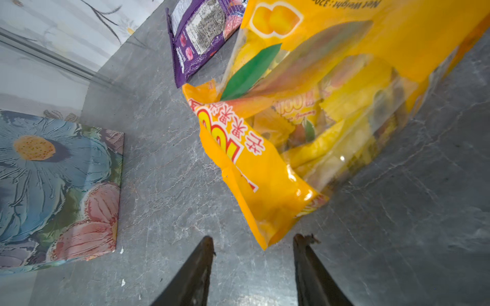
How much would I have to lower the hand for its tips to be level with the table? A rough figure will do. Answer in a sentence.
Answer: The fingertips are 5 cm off the table.
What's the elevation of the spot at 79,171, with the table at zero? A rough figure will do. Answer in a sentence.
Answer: The spot at 79,171 is 6 cm above the table.
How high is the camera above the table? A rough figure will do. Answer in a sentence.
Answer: The lens's height over the table is 14 cm.
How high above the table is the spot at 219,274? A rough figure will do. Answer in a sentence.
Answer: The spot at 219,274 is 0 cm above the table.
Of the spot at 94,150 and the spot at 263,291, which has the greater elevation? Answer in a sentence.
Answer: The one that's higher is the spot at 94,150.
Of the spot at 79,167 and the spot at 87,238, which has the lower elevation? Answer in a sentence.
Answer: Of the spot at 79,167 and the spot at 87,238, the spot at 87,238 is lower.
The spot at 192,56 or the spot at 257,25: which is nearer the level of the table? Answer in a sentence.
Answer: Of the spot at 192,56 and the spot at 257,25, the spot at 192,56 is lower.
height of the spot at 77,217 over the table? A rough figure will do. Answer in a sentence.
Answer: The spot at 77,217 is 5 cm above the table.
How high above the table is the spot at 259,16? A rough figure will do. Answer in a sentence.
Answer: Measured up from the table, the spot at 259,16 is at 5 cm.
